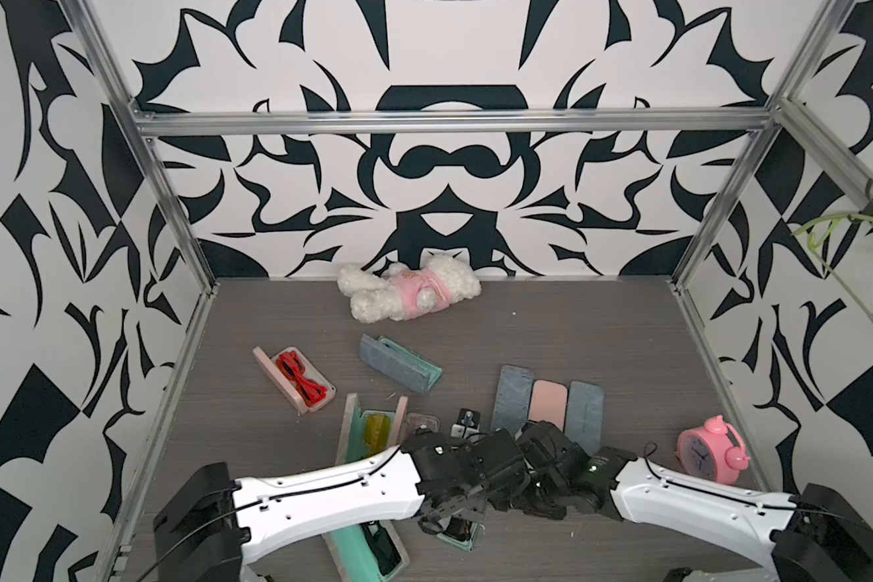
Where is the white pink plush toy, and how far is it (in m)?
(402, 291), 1.079 m
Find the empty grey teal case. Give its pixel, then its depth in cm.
(389, 357), 99.1 cm
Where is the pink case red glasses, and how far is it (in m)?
(308, 390), 1.007 m
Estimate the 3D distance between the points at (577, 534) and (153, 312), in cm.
94.1
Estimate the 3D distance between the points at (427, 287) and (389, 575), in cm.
56.9
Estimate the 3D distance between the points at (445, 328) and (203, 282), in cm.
61.0
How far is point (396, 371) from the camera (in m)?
0.993
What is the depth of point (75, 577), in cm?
80.7
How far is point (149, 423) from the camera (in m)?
1.028
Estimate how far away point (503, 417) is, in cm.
95.6
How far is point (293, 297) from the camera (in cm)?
124.5
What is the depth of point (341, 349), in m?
1.072
